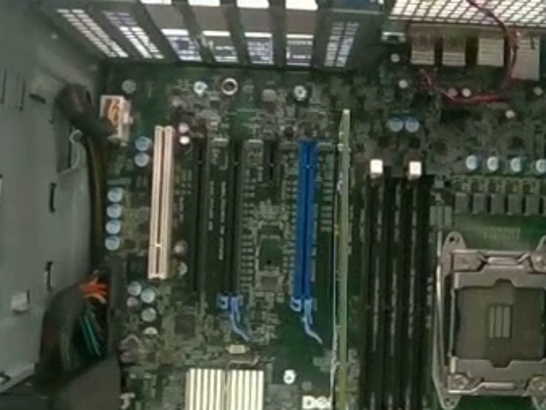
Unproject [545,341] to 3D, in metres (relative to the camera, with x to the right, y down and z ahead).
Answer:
(0.159, 0.080, 0.364)

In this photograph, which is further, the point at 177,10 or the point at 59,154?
the point at 59,154

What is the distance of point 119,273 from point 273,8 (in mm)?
174

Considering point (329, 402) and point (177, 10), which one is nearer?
point (177, 10)

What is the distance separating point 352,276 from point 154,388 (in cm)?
13.1

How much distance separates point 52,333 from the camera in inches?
12.00

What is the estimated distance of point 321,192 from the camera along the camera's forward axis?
0.372 m

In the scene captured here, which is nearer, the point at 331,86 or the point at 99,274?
the point at 99,274

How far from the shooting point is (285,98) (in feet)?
1.231

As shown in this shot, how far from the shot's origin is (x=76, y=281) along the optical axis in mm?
352

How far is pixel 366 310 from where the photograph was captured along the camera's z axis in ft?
1.205

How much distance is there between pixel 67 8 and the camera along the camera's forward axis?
28.2cm

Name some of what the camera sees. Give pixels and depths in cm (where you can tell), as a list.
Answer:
- CPU socket [499,324]: 36.4 cm
- ram [344,276]

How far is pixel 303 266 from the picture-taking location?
0.363 metres

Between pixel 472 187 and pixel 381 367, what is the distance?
117 millimetres

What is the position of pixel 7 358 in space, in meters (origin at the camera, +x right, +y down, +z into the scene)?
(-0.111, 0.064, 0.272)

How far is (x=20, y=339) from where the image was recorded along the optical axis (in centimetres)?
28.4

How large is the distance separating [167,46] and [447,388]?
247mm
